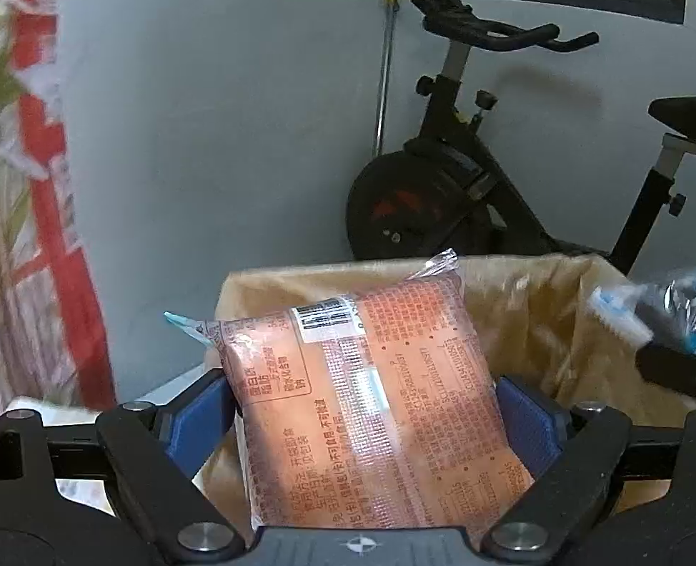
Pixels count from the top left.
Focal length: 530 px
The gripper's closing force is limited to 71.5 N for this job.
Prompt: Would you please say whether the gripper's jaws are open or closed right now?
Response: Open, around a packet

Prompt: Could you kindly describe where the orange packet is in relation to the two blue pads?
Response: The orange packet is between the two blue pads.

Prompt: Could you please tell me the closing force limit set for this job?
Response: The closing force limit is 71.5 N.

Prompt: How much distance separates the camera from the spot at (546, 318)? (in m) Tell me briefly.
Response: 0.41 m or so.

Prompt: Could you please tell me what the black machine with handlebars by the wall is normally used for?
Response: Exercising indoors

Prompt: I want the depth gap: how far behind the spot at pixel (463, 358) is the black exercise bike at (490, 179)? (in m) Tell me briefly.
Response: The black exercise bike at (490, 179) sits 1.12 m further back.

